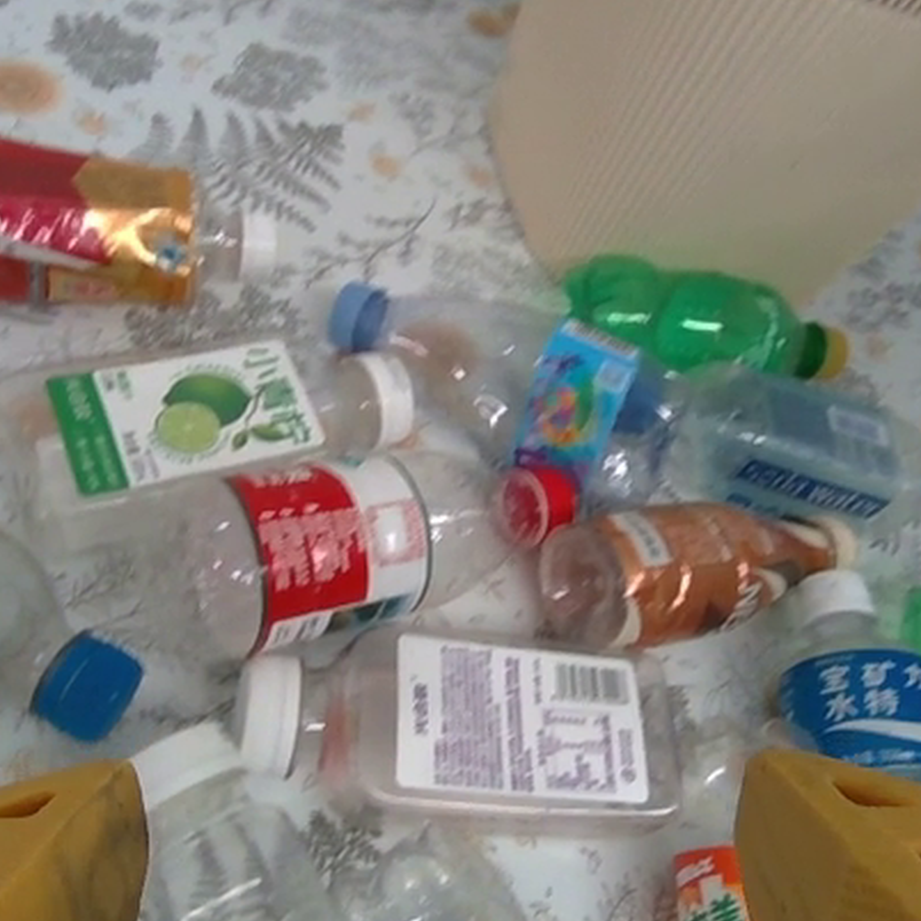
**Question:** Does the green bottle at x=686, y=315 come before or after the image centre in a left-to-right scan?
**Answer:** after

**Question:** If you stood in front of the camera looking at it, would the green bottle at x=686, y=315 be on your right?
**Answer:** no

